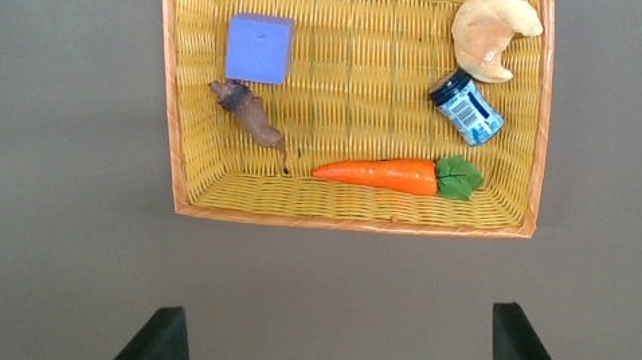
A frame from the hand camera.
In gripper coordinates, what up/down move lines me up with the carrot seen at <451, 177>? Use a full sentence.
The up/down offset of the carrot seen at <451, 177> from the tool axis, in the gripper frame, is 5.0 cm down.
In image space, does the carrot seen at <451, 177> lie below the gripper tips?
No.
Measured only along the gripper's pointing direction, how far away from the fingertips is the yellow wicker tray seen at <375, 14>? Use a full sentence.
The approach-axis offset between the TCP and the yellow wicker tray seen at <375, 14> is 42.8 cm.
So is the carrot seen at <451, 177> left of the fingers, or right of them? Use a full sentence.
Relative to my fingers, the carrot seen at <451, 177> is on my right.
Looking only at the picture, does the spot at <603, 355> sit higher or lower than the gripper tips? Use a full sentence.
The spot at <603, 355> is lower in the picture.
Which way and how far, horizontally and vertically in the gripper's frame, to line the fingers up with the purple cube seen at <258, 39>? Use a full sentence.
The sideways and vertical offset from the gripper's axis to the purple cube seen at <258, 39> is 10.5 cm to the left and 10.1 cm up.
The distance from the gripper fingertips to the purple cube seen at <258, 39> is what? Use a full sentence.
The gap from the gripper tips to the purple cube seen at <258, 39> is around 40.3 cm.
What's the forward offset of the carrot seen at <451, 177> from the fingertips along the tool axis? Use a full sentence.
Measured along the approach axis, the fingertips are short of the carrot seen at <451, 177> by 41.3 cm.
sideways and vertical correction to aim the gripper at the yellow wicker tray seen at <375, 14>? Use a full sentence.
In the plane perpendicular to the gripper's axis, the tool must move to align with the yellow wicker tray seen at <375, 14> by 1.4 cm to the right and 13.1 cm up.
